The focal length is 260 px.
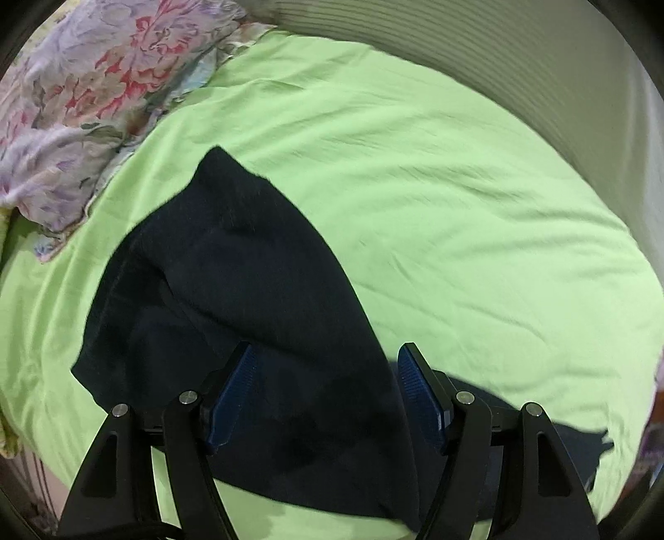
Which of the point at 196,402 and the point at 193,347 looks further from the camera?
the point at 193,347

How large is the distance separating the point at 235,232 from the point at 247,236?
11mm

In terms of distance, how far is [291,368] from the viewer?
18.1 cm

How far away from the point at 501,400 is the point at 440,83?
1.296ft

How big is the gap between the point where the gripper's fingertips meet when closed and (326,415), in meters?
0.080

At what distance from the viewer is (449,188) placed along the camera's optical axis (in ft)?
0.788

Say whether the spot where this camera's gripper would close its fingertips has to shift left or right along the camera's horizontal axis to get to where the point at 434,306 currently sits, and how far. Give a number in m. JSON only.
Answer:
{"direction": "right", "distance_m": 0.095}

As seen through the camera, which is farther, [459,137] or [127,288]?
[459,137]

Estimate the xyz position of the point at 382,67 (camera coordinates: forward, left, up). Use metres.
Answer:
(0.260, -0.071, 0.279)

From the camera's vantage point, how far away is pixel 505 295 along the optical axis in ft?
0.720

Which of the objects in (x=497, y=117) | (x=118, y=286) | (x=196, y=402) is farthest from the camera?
(x=497, y=117)

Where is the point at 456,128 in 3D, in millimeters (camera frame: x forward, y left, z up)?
(252, -156, 179)

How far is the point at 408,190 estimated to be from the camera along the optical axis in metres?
0.242

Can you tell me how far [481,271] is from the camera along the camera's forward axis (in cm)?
22.5

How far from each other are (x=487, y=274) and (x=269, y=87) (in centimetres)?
32.7

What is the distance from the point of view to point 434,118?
0.255 m

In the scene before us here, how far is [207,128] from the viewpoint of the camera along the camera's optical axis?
9.19 inches

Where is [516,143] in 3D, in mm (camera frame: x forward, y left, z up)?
(240, -248, 173)

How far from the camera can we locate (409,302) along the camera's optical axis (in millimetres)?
221

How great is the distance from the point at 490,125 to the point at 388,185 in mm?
186

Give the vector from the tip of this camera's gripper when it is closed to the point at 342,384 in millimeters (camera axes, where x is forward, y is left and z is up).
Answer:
(42, -9, -45)

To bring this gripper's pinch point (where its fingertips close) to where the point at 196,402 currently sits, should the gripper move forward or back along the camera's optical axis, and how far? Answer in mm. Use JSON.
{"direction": "back", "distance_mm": 65}

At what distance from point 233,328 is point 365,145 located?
0.223m

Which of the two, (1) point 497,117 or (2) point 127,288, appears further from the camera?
(1) point 497,117

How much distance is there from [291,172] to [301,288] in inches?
5.18

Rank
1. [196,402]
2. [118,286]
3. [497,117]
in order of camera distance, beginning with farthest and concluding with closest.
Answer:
1. [497,117]
2. [118,286]
3. [196,402]

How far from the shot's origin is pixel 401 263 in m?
0.229
